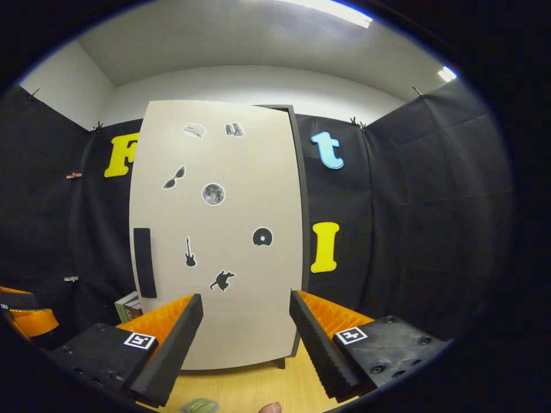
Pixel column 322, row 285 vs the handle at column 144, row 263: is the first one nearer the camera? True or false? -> false
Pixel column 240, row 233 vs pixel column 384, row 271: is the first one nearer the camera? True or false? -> true
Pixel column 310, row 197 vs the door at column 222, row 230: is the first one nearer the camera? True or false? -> false
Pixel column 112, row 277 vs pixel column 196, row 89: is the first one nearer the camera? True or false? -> true
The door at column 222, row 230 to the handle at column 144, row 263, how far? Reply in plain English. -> My estimate is 16.3 cm.
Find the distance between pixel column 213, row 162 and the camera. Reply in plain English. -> I'd say 33.5 cm.
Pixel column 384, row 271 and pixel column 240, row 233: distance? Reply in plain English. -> Somewhere around 107.6 cm.
